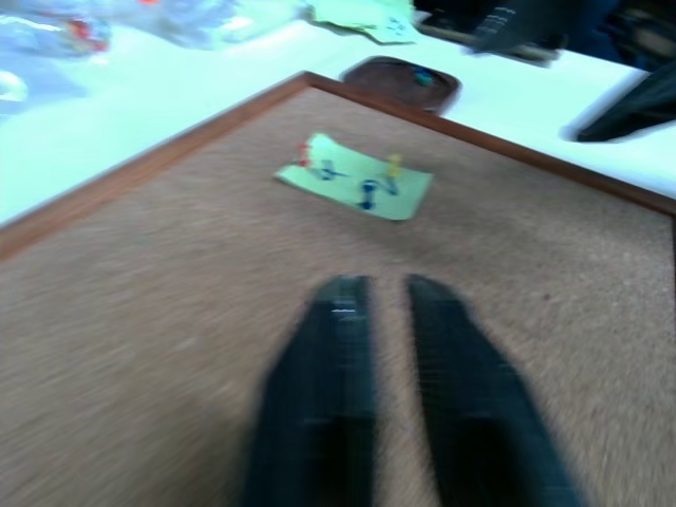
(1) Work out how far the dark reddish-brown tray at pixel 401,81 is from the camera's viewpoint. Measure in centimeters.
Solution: 35.7 cm.
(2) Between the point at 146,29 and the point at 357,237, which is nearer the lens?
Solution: The point at 357,237.
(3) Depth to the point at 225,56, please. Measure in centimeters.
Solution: 39.0 cm.
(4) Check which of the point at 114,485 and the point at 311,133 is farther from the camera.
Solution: The point at 311,133.
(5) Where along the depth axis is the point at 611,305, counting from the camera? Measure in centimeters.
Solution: 19.1 cm.
